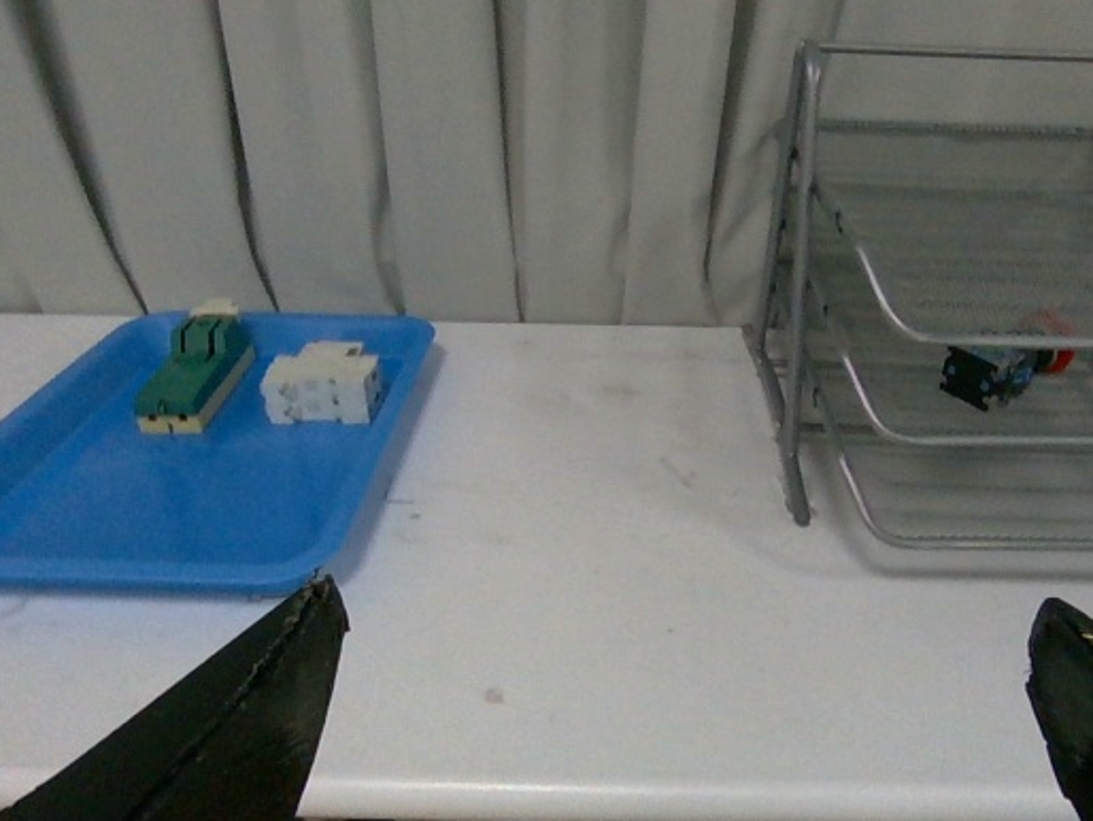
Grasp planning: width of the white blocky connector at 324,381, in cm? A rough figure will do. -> 8 cm
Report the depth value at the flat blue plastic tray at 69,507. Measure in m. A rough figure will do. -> 0.54 m
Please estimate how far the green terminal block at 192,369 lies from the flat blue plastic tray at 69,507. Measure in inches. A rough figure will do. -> 5 in
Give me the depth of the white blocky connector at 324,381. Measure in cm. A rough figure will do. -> 61 cm
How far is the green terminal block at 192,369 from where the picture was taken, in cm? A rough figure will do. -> 64 cm
